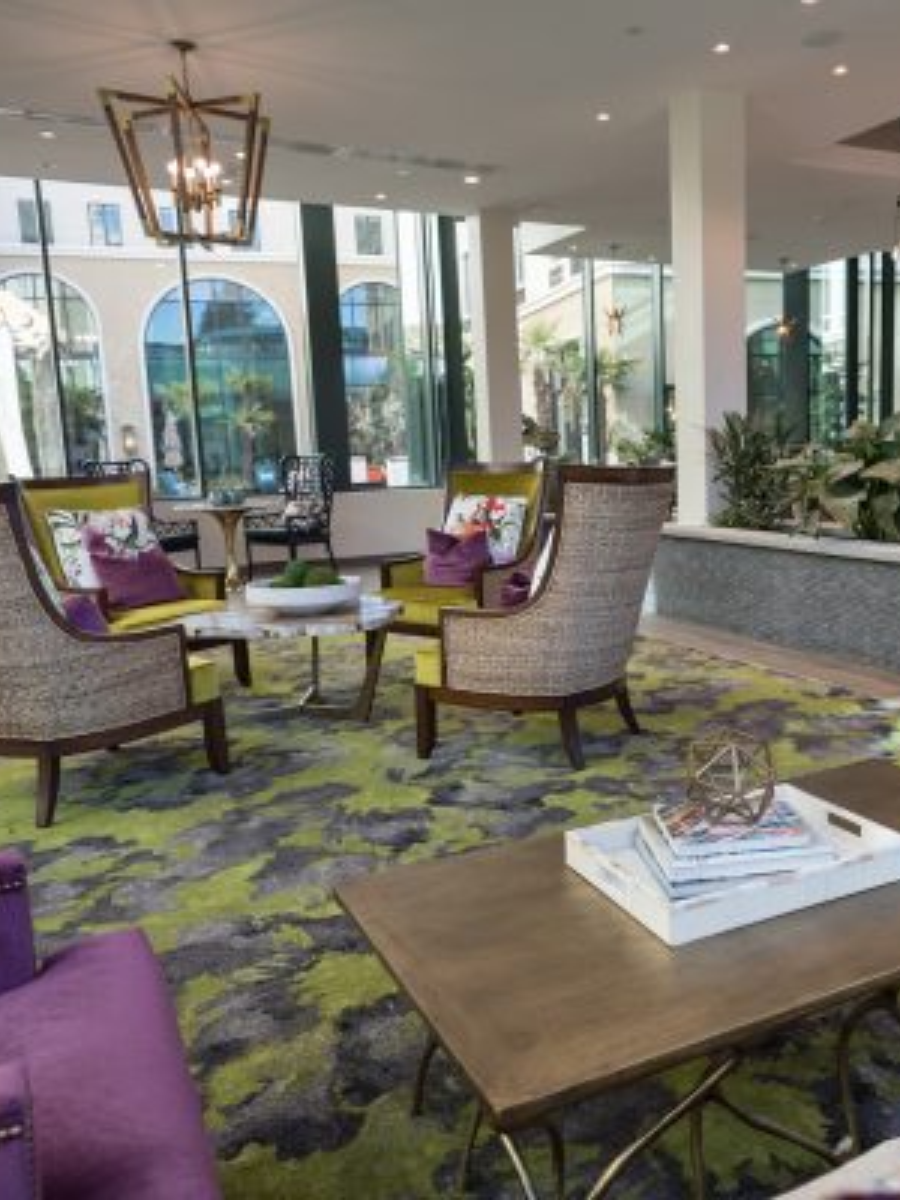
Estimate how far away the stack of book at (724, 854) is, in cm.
161.5
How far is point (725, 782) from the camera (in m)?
1.684
